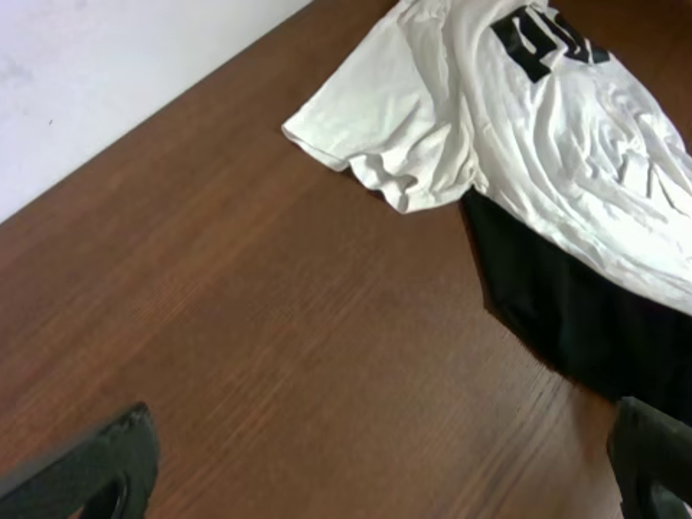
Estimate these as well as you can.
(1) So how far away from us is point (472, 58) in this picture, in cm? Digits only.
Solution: 45.1
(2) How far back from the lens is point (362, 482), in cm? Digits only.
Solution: 32.0
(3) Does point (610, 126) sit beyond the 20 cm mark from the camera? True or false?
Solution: true
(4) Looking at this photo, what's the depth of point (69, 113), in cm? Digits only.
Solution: 35.8
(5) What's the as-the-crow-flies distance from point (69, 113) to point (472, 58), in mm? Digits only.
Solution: 351
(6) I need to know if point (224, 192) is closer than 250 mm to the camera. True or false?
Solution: false
